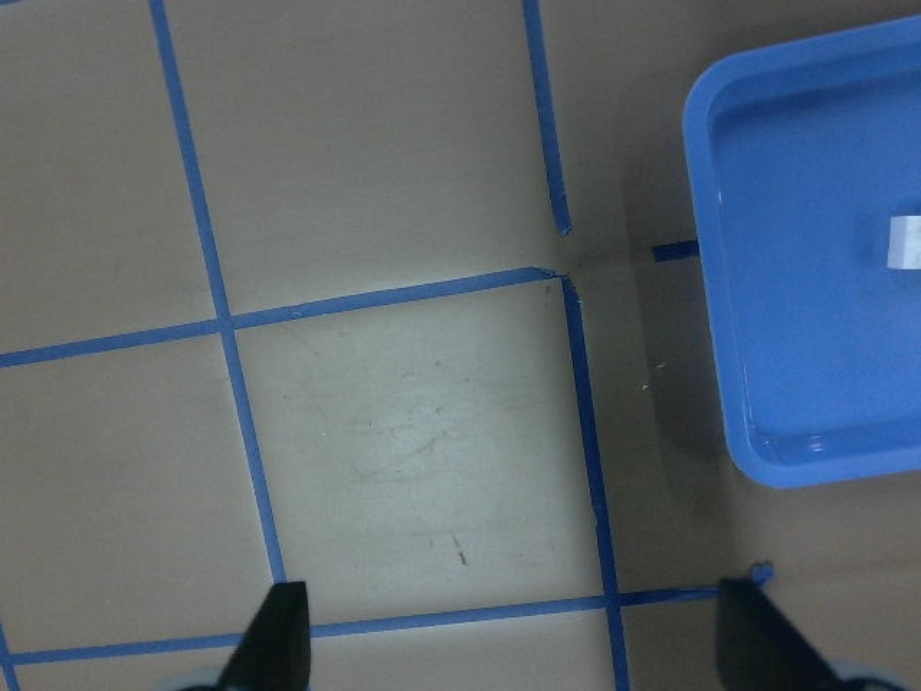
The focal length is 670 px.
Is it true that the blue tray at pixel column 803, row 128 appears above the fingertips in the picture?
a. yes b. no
a.

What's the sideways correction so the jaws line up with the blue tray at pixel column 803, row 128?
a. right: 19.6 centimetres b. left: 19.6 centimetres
a.

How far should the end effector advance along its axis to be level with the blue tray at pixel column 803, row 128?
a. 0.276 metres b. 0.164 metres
a.

